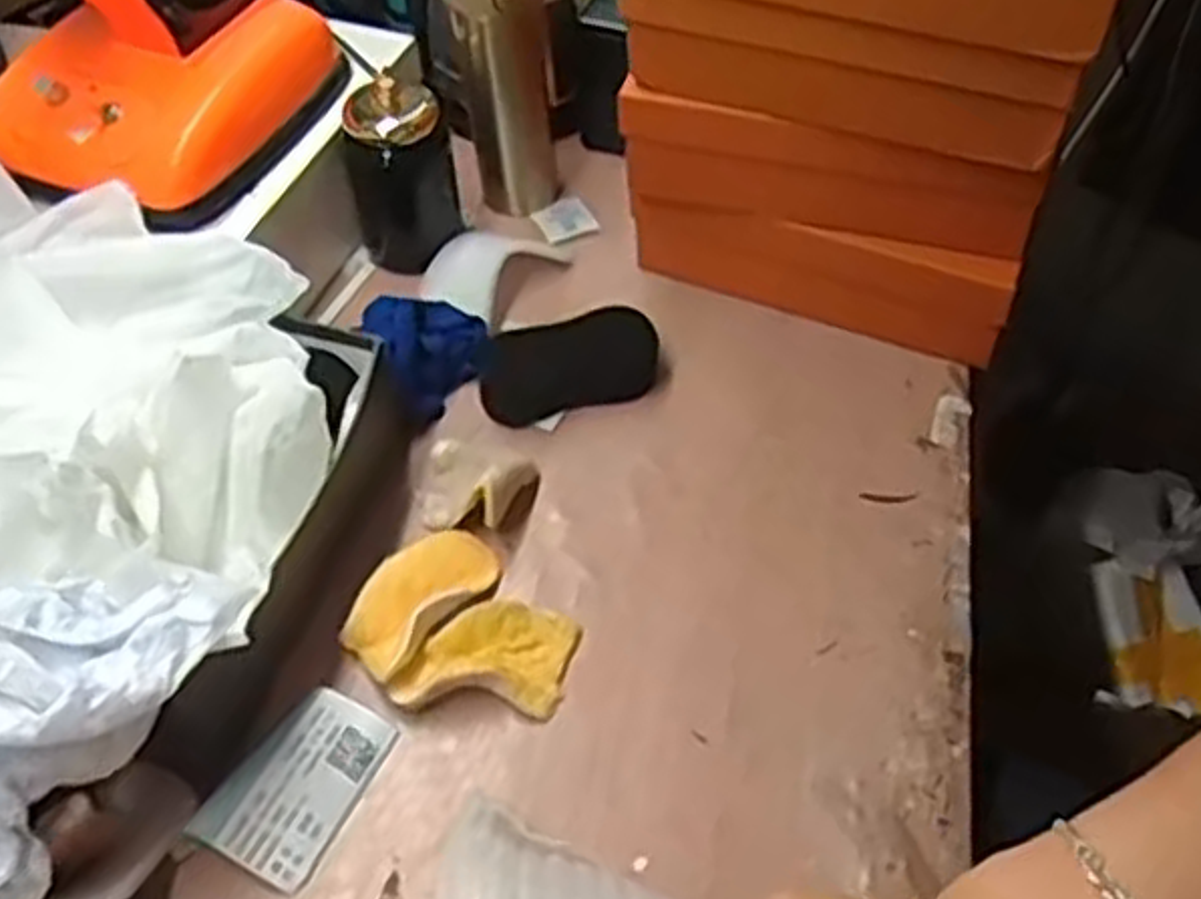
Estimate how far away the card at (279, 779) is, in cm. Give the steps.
Endpoints: (348, 697), (239, 867)
True size ≈ 11.1 cm
Apparent size = sqrt((348 - 239)^2 + (867 - 697)^2) = 202 px
Focal length ≈ 1200 px
Depth = focal length * true size / apparent size = 1200 * 11.1 / 202 = 65.9 cm
